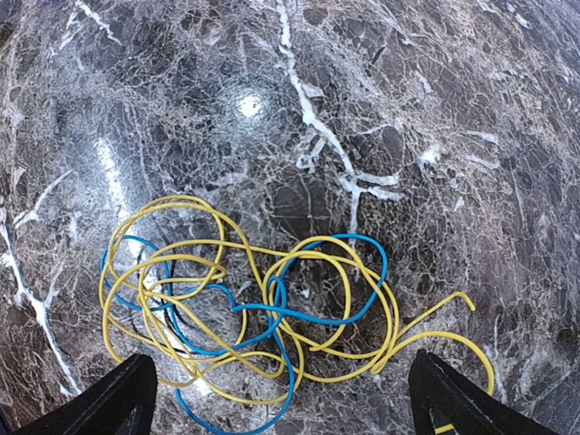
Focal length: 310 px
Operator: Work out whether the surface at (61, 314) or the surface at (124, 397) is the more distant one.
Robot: The surface at (61, 314).
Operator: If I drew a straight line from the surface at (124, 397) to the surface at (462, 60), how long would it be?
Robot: About 24.1 cm.
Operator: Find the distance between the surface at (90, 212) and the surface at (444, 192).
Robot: About 20.6 cm.
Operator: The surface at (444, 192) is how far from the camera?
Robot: About 15.2 cm.
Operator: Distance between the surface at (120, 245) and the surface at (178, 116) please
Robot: About 8.2 cm.
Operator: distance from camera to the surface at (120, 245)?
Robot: About 16.2 cm.
